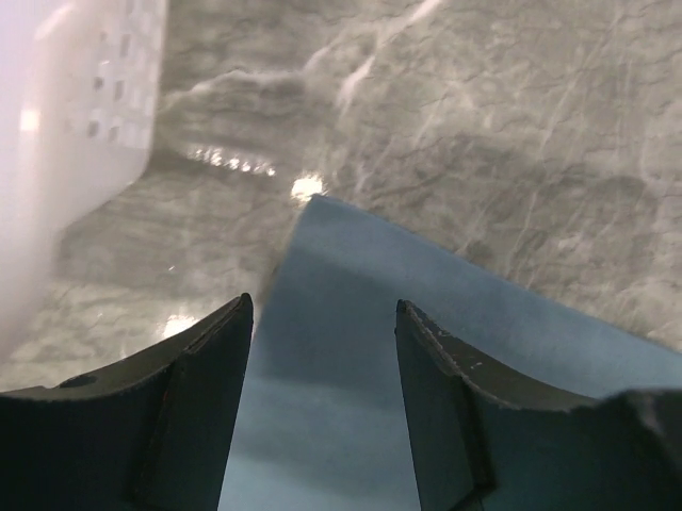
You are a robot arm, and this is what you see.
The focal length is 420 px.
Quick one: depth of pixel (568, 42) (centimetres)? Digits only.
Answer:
14.4
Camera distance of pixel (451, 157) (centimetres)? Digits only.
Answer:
15.1
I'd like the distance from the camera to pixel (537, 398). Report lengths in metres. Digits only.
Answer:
0.066
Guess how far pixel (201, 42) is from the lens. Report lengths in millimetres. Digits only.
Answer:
149
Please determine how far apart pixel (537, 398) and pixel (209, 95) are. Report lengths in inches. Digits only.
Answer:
5.6
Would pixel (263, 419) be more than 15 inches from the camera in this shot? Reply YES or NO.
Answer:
NO
